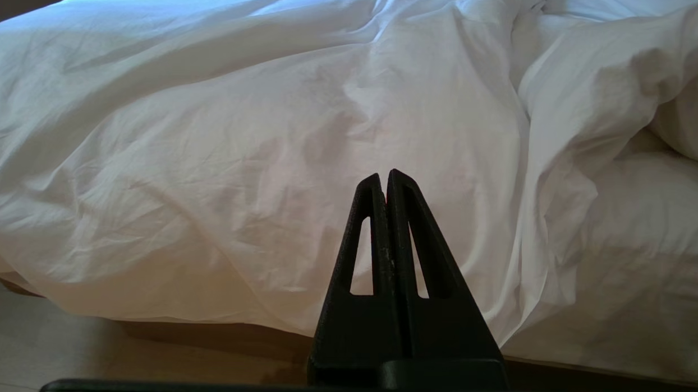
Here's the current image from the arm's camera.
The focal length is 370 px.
Operator: Which is at less depth: the duvet at (245, 133) or the floor at (76, 352)?
Robot: duvet
Operator: Is the spot at pixel (148, 72) less than 83 cm away from where the picture was taken?
Robot: yes
Operator: Give the 3D distance separating the floor at (76, 352) and the duvet at (245, 133). (in cm) Leave out the unit.
Robot: 73.6
Operator: Estimate the distance that separates the spot at pixel (696, 131) and the spot at pixel (55, 245). (in cm) Leave out the unit.
Robot: 73.1
Operator: What's the distance from my viewpoint to the spot at pixel (64, 287)? (in cm) Leave out the unit.
Robot: 37.1
Operator: how far away is the spot at pixel (599, 207) from the camera in this shot
(in cm) Leave out the unit.
Robot: 40.6
